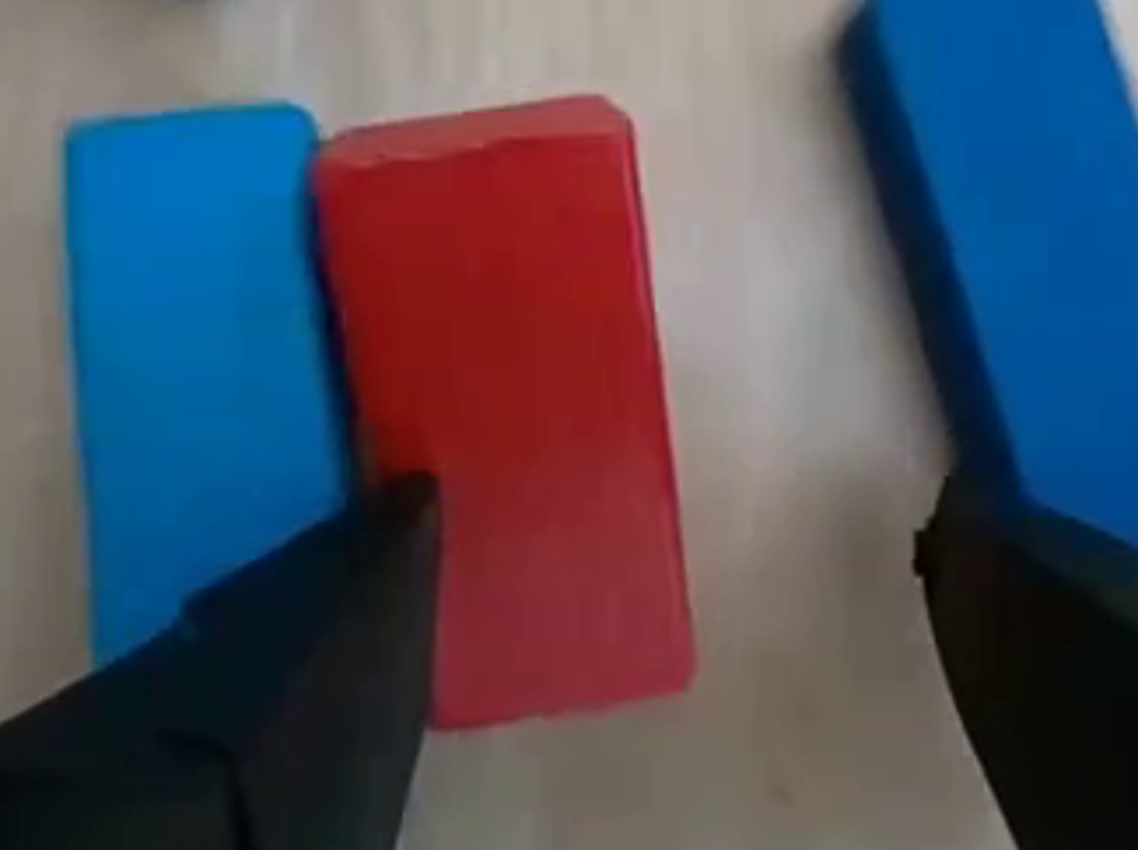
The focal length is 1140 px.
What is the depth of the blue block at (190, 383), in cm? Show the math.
Physical size ≈ 2.4 cm
Edges: (74, 393), (340, 372)
Size in pixels = sqrt((340 - 74)^2 + (393 - 372)^2) = 267 px
Depth = focal length * physical size / size in pixels = 1140 * 2.4 / 267 = 10.2 cm
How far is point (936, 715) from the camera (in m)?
0.118
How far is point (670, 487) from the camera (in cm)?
10.4
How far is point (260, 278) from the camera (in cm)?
10.3
